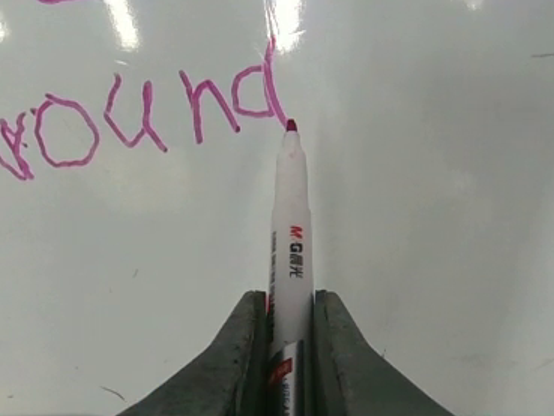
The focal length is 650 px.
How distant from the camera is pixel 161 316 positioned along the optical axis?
0.286 metres

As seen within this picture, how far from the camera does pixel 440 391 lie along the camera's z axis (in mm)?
284

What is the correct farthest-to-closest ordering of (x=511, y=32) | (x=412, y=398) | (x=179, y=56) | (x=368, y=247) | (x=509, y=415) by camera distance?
1. (x=509, y=415)
2. (x=368, y=247)
3. (x=179, y=56)
4. (x=511, y=32)
5. (x=412, y=398)

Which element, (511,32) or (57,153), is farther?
(57,153)

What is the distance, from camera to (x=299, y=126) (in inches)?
9.25

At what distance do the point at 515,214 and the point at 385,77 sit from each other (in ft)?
0.235

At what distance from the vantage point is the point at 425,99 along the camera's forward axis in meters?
0.223

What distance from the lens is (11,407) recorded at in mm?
329

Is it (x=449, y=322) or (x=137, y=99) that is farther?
(x=449, y=322)

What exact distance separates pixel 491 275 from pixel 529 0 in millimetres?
104

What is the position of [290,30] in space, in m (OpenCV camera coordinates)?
(0.005, -0.059, 0.220)

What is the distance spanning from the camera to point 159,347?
0.969 ft

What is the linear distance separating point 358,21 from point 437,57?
29 millimetres

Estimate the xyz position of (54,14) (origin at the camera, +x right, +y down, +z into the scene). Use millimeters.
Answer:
(-78, -68, 230)

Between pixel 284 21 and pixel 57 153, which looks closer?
pixel 284 21

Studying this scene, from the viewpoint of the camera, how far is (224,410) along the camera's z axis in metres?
0.082

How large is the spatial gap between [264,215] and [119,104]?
0.069 m

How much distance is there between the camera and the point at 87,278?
283mm

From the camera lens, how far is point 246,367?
0.326ft

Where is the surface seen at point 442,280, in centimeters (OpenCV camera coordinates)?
(6.6, 2.9, 25.7)

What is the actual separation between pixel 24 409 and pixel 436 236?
218mm

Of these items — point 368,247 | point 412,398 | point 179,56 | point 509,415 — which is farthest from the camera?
point 509,415

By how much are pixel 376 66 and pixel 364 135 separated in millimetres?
25
